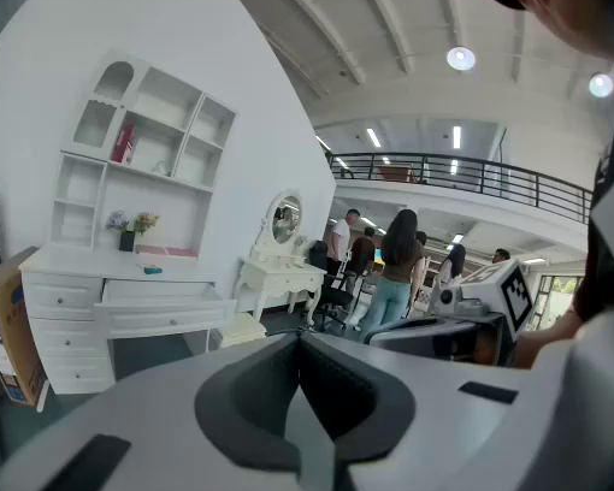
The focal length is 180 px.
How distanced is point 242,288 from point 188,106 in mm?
1715

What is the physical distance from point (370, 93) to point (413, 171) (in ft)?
7.52

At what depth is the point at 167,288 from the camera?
806mm

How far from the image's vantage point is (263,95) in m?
1.49

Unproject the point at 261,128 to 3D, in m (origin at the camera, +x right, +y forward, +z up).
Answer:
(-0.436, 1.595, 1.172)

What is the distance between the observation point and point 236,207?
1618mm

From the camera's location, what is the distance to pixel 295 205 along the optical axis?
7.266 feet

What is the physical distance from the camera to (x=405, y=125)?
3.80 meters

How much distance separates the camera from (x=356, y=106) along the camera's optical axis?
3.93 metres

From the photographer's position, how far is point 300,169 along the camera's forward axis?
7.054 feet

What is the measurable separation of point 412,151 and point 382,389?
586.9cm

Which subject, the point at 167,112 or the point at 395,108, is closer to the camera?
the point at 167,112

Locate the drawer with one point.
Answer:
(155, 303)

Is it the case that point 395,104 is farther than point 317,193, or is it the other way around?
point 395,104

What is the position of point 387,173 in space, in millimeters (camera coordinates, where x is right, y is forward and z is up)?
(2087, 4372, 1866)

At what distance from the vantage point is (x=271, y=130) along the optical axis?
5.548 feet

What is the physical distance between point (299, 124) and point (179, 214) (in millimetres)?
1681

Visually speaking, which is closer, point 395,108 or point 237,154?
point 237,154
